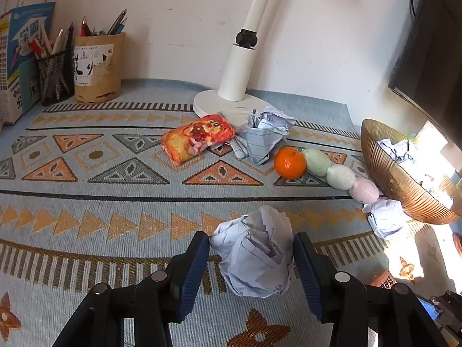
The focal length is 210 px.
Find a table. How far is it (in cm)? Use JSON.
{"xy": [82, 193], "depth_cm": 14.6}
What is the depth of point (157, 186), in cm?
18.2
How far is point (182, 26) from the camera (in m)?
0.29
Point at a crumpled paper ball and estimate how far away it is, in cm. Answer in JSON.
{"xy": [256, 251], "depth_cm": 9.7}
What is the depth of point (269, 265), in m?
0.10
